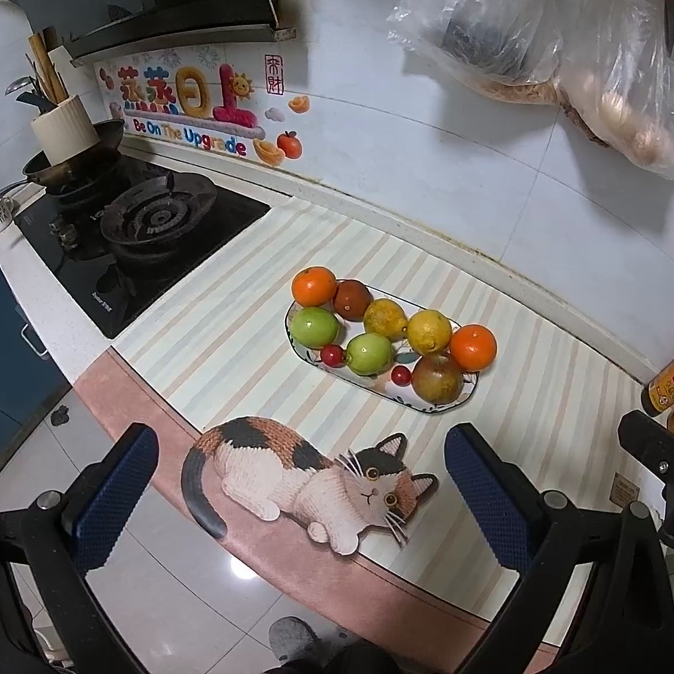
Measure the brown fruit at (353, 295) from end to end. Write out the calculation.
Physical size ≈ 5.4 cm
Opposite edges: (342, 317), (360, 282)
Size in pixels = √((360 - 342)² + (317 - 282)²) = 39 px
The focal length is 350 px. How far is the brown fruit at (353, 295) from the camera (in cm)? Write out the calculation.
Distance from the camera = focal length · physical size / size in pixels = 350 · 5.4 / 39 = 48.5 cm
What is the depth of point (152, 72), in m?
0.671
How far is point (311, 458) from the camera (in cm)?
39.5
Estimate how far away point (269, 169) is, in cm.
70.8
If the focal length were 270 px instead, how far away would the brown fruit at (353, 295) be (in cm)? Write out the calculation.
Distance from the camera = focal length · physical size / size in pixels = 270 · 5.4 / 39 = 37.4 cm
